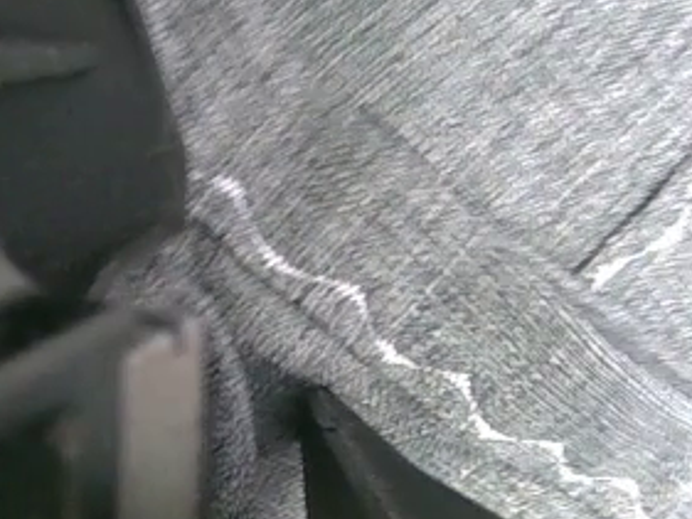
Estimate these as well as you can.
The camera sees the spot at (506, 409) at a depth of 6.8 in.
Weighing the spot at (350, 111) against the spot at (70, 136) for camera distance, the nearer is the spot at (70, 136).
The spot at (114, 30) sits 4.0 in from the camera.
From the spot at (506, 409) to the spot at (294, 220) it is 2.0 in.
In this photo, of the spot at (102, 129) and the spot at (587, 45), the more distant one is the spot at (587, 45).
